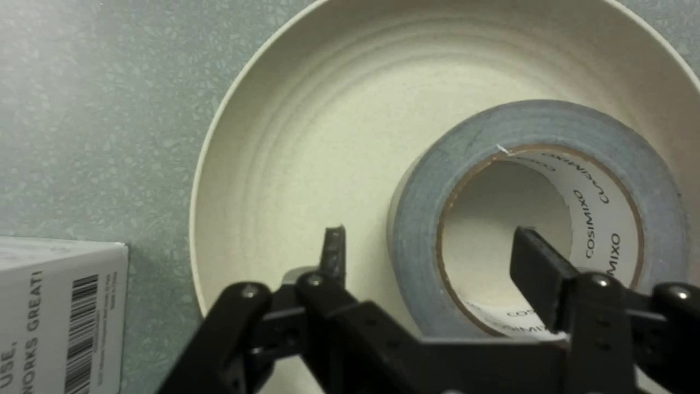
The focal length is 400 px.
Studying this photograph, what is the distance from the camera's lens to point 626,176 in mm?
160

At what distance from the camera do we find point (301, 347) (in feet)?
0.389

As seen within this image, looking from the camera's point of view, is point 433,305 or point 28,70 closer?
point 433,305

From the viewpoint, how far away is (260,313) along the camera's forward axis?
0.349 feet

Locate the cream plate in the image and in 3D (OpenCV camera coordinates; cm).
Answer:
(306,148), at (-2.5, -2.8, 21.9)

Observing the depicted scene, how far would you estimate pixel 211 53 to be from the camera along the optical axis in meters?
0.226

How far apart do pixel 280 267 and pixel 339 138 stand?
0.077 m

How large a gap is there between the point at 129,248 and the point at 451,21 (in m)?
0.217

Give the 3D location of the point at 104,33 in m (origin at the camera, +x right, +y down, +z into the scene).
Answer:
(-0.141, -0.094, 0.229)

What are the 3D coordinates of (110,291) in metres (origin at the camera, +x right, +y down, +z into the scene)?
(-0.128, 0.050, 0.214)

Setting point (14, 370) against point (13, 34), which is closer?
point (14, 370)

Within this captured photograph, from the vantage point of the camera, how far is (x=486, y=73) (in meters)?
0.214

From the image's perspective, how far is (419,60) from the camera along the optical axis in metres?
0.216

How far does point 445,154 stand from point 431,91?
2.72 inches

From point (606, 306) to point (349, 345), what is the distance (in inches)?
2.55

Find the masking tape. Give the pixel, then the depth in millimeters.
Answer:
(420, 230), 157 millimeters

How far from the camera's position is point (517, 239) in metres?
0.159

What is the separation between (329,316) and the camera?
0.099 meters

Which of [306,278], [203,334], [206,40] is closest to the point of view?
[203,334]
